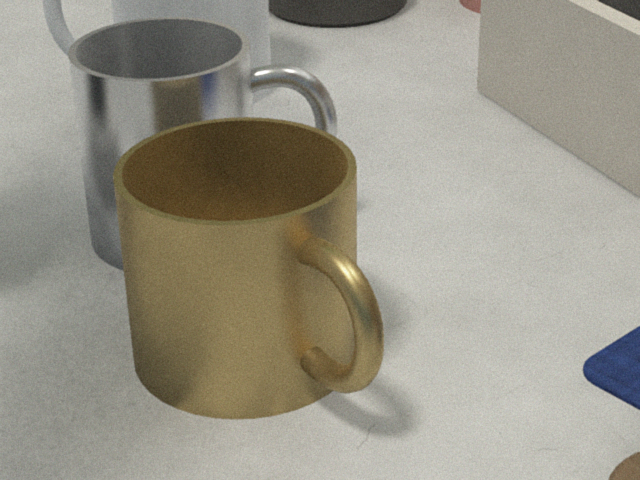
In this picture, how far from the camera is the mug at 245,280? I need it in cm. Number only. 40.7
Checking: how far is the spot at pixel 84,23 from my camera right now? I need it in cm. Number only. 80.1
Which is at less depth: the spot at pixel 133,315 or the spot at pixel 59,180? spot at pixel 133,315
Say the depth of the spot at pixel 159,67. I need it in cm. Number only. 55.1
